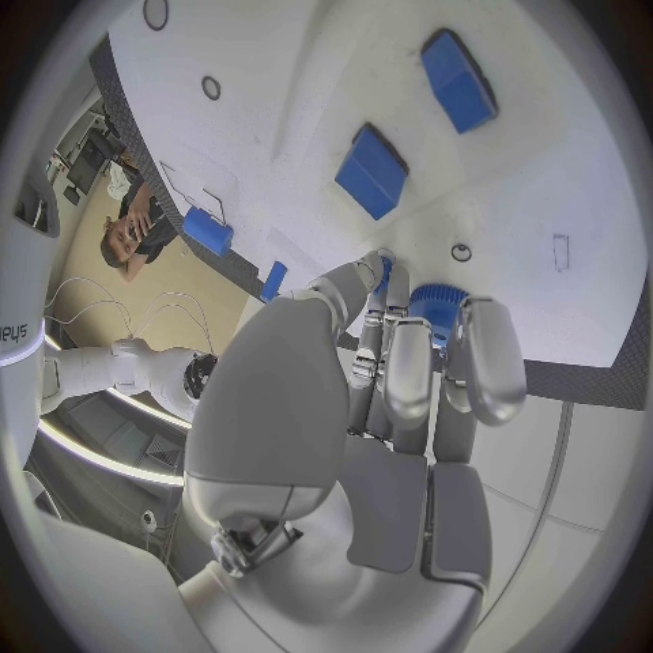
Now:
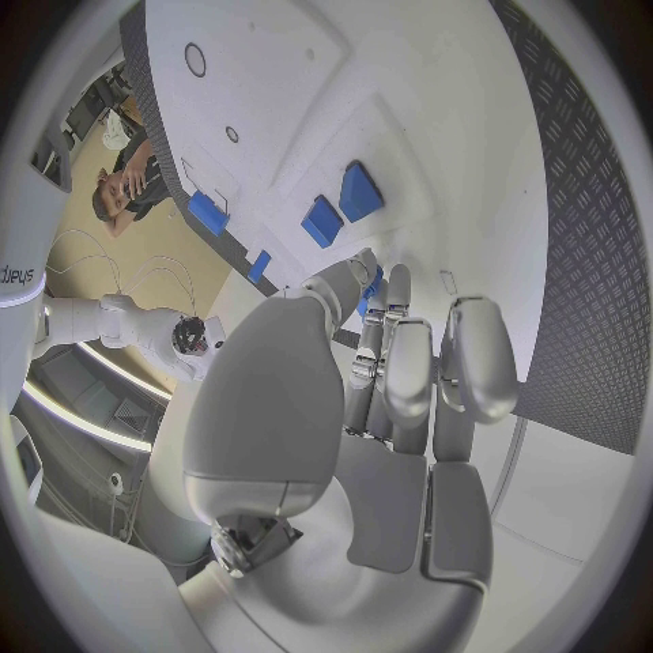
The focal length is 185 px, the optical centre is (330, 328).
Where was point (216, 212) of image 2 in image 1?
[215, 227]
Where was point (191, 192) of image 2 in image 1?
[184, 211]
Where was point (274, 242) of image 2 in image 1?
[288, 248]
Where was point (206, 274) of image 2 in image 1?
[222, 304]
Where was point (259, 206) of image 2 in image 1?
[263, 200]
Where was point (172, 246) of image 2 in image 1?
[185, 282]
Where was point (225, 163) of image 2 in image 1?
[213, 154]
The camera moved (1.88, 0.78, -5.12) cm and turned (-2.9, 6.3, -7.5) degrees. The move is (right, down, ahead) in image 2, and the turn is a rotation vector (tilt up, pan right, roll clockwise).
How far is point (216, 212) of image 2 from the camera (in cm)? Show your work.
Same point in image 1: (215, 227)
Lens distortion: too large to triangulate
Depth ~ 21.3 cm
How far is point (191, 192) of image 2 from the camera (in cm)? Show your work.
Same point in image 1: (184, 211)
Lens distortion: too large to triangulate
Depth ~ 23.8 cm
